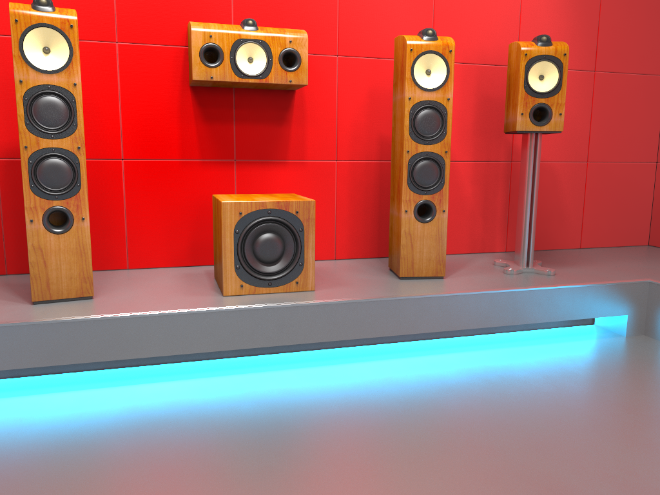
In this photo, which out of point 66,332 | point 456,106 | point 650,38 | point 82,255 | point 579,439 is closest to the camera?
point 579,439

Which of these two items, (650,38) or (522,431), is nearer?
(522,431)

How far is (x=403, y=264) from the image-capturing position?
2.46 m

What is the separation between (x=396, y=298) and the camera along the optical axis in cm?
217

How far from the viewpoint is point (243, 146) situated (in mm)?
2693

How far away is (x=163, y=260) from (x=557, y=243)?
2.18 m

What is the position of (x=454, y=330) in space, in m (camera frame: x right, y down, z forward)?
(0.49, 0.33, 2.27)

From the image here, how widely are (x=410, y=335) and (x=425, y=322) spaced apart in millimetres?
236

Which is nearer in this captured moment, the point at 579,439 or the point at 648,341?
the point at 579,439

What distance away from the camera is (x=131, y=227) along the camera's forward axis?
8.55 ft

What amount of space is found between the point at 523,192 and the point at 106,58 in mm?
1945

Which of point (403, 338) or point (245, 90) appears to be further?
point (245, 90)

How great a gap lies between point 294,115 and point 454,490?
6.21ft

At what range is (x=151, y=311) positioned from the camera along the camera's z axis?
76.2 inches

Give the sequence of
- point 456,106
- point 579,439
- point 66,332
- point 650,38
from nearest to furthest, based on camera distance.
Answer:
point 579,439 → point 66,332 → point 456,106 → point 650,38

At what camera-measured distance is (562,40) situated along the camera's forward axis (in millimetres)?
3091

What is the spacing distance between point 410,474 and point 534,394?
69cm

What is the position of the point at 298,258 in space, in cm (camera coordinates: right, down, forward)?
(-12, 4, 221)

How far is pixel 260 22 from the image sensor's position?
8.62ft

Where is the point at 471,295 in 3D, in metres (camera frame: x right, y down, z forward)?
(0.56, 0.19, 2.26)

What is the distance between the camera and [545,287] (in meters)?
2.36

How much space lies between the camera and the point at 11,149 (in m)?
2.42

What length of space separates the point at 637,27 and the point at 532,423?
2577 millimetres
